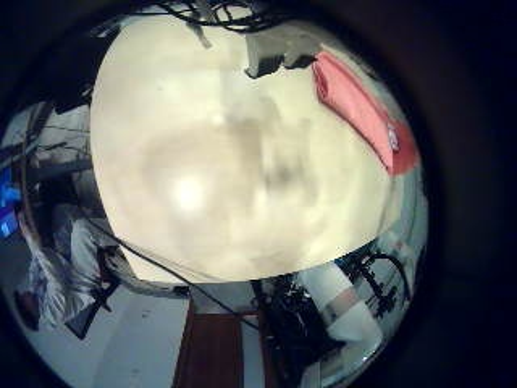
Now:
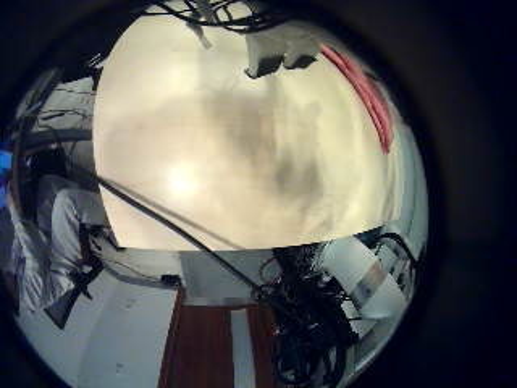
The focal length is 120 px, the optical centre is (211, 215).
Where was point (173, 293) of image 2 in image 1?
[186, 302]
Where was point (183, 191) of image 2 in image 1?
[172, 254]
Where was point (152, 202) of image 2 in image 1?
[156, 258]
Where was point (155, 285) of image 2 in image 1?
[169, 295]
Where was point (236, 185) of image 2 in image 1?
[202, 250]
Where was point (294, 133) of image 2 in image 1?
[240, 213]
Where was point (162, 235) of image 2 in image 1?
[164, 274]
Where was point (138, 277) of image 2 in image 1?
[152, 289]
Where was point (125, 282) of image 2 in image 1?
[140, 294]
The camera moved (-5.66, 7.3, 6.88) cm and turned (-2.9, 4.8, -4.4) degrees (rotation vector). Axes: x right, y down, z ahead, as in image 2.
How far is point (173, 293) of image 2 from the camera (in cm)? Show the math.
Same point in image 1: (186, 302)
Lens distortion: too large to triangulate
Estimated depth ≈ 126.2 cm
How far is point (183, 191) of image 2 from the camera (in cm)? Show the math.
Same point in image 1: (172, 254)
Lens distortion: small
With the camera's turn undone = (172, 254) rotated by (2.9, -4.8, 4.4) degrees = (158, 245)
Parallax in y = 245 − 191 = 54 px
Pixels from centre = 245 − 215 = 30 px
Depth = (focal length × move down − pixels from centre × move ahead) / parallax = (120 × 7.3 − 30 × 6.88) / 54 = (876 − 206.4) / 54 = 669.6 / 54 = 12.4 cm
